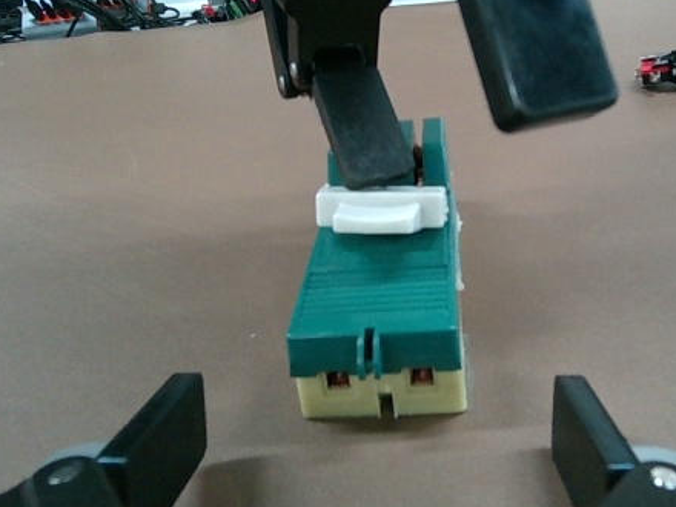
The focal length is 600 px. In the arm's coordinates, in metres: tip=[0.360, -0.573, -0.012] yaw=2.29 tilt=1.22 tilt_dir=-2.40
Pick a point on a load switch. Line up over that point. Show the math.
Load switch: at (378, 297)
Going straight down, the gripper lands at: (380, 409)
Error right in the image: about 0.002 m
Error up in the image: about 0.007 m
Image right, in the arm's axes = (cos(yaw), sin(yaw)) = (cos(2.29), sin(2.29)) = (-0.659, 0.752)
Image up, in the arm's axes = (-sin(yaw), cos(yaw)) = (-0.752, -0.659)
Move = error right * image right + error up * image up = 0.002 * (-0.659, 0.752) + 0.007 * (-0.752, -0.659) = (-0.007, -0.003) m
New position = tip + move = (0.360, -0.573) + (-0.007, -0.003) = (0.353, -0.576) m
Length of the move = sqrt((-0.007)^2 + (-0.003)^2) = 0.008 m
Lined up to begin with (within 0.02 m)? 0.008 < 0.02, so yes
